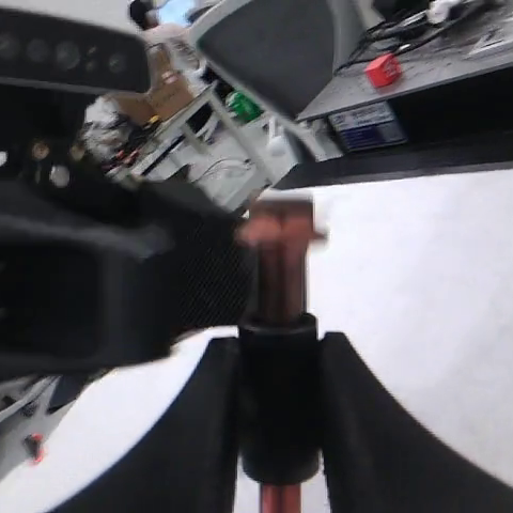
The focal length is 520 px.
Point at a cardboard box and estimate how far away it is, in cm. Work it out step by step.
Position in the image: (169, 96)
Opposite edges: (131, 116), (177, 70)
Span in the image = √((177 − 131)² + (116 − 70)²) = 65 px
True span ≈ 34.4 cm
Depth = focal length × true span ÷ span in the image = 520 × 34.4 ÷ 65 = 275.2 cm
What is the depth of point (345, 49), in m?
1.104
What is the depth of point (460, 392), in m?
0.367
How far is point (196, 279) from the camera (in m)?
0.173
